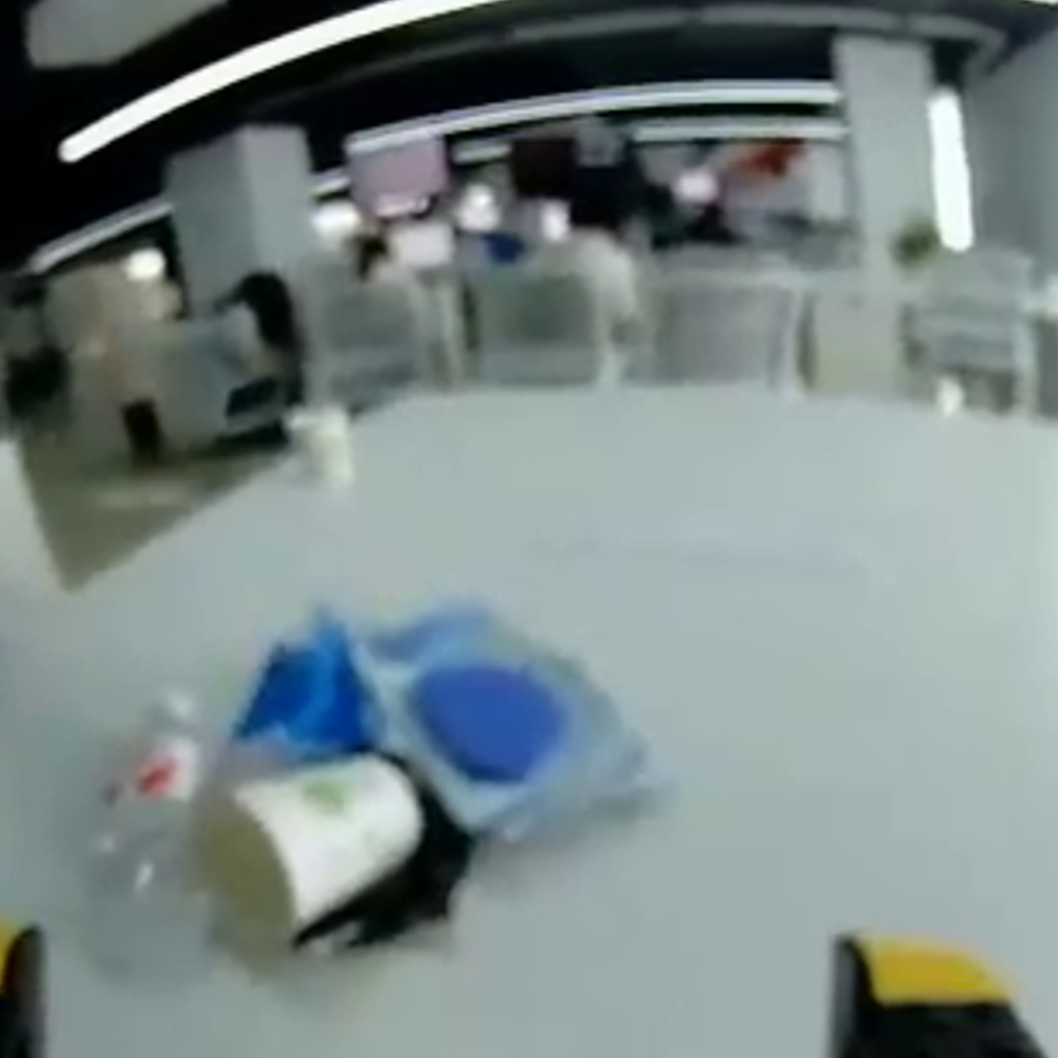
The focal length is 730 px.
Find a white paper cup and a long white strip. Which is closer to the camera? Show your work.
White paper cup: at (304, 843), depth ≈ 27.5 cm
Long white strip: at (211, 73), depth ≈ 345.0 cm
Compare the depths: 27.5 < 345.0
Answer: white paper cup
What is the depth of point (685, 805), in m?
0.339
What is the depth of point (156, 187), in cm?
488.1
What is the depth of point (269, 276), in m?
2.946
